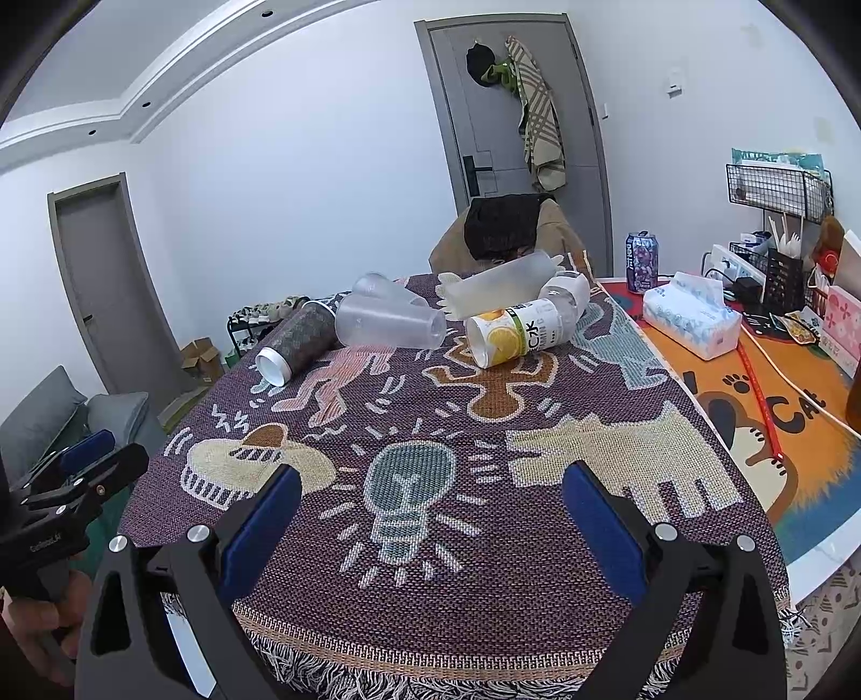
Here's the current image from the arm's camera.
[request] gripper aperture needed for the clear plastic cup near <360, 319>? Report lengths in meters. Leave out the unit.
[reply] 0.071
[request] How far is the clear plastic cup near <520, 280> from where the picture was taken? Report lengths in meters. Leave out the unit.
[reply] 0.545
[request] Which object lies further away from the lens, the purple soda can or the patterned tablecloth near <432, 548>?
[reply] purple soda can
